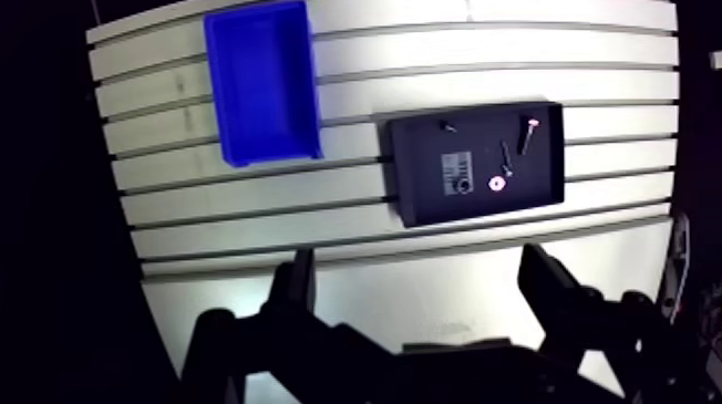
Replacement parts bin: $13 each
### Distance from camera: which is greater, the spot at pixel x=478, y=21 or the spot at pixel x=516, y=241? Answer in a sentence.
Out of the spot at pixel x=478, y=21 and the spot at pixel x=516, y=241, the one further from the camera is the spot at pixel x=516, y=241.

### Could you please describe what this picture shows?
A robot's dark gripper fingers reach over a pale slatted surface that holds an empty blue bin and a black tray with a few small pieces of hardware in it.

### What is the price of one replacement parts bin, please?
$13 each

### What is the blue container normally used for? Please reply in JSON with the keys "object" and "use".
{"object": "blue bin", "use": "holding and sorting small parts or other items"}

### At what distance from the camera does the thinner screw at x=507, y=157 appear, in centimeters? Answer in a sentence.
From where the picture was taken, the thinner screw at x=507, y=157 is about 49.3 cm away.

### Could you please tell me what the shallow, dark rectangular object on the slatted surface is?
It is a black tray with a few small pieces of hardware in it.

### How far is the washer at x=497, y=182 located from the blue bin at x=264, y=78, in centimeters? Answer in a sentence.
The direct distance between the washer at x=497, y=182 and the blue bin at x=264, y=78 works out to 30.4 cm.

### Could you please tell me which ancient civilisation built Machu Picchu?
Machu Picchu was built by the Inca civilisation.

